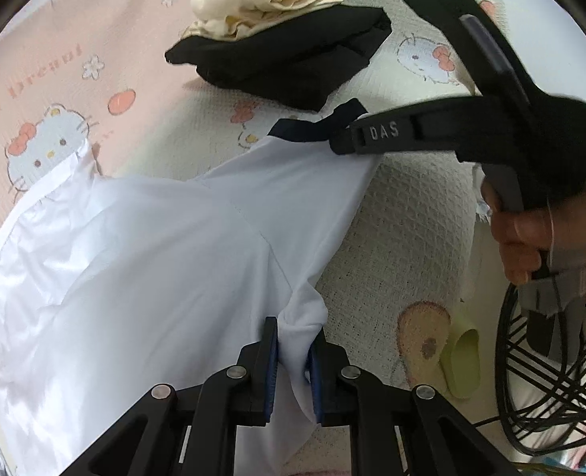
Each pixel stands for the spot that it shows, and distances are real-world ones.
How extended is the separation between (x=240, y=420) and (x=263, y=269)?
8.7 centimetres

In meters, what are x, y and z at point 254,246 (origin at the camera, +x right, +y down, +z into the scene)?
(-0.022, 0.005, 0.144)

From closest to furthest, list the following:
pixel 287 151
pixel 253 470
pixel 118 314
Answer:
pixel 253 470
pixel 118 314
pixel 287 151

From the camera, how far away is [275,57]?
191mm

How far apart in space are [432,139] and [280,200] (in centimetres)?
9.8

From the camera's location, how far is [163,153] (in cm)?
23.0

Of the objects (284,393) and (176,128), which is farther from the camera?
(176,128)

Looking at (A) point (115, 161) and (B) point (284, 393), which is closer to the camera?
(B) point (284, 393)

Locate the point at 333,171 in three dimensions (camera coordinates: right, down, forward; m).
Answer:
(0.027, -0.045, 0.161)

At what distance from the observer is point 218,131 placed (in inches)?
9.13

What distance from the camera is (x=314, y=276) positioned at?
13.2 cm

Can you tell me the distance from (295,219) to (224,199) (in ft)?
0.165

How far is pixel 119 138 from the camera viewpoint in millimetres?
276

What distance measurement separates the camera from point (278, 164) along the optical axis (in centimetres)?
16.6

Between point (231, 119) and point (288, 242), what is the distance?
176 mm

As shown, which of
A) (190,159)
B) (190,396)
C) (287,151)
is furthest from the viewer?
(190,159)

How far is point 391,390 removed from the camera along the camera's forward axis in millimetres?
65

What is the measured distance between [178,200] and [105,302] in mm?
91

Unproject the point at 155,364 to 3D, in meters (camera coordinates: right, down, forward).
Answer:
(-0.077, 0.069, 0.109)

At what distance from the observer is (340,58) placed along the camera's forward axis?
0.669ft

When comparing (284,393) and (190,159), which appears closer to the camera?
(284,393)

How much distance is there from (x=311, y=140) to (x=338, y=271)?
9.2cm

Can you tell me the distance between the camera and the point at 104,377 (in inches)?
4.01
